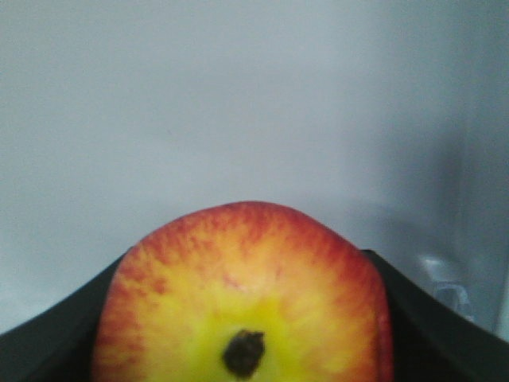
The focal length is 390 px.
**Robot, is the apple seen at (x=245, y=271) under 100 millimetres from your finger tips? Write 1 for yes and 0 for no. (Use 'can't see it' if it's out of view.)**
1

